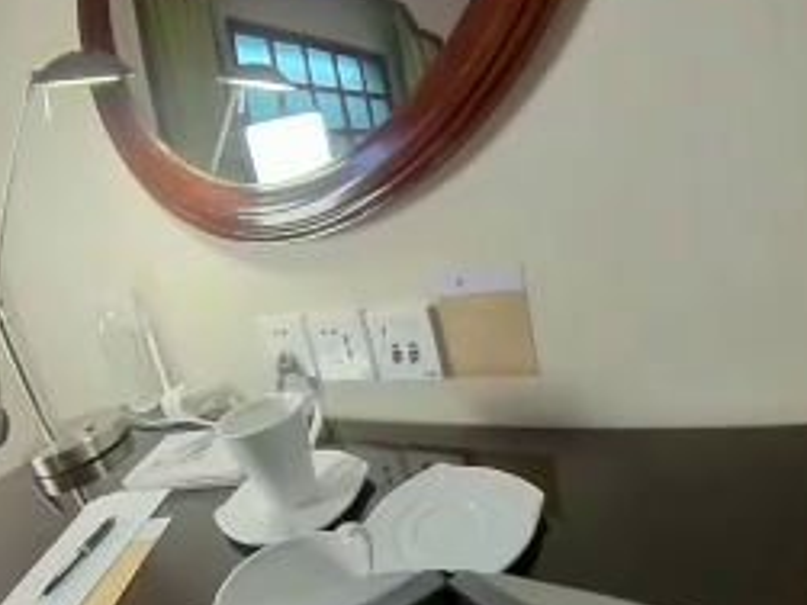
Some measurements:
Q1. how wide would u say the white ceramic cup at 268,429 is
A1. roughly 7.0 centimeters

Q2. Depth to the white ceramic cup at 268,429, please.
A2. Around 38.9 centimeters.

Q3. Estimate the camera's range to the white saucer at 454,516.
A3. The white saucer at 454,516 sits about 37.9 centimeters away.

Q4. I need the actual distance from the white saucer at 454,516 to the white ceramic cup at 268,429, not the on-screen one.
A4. About 17.1 centimeters apart.

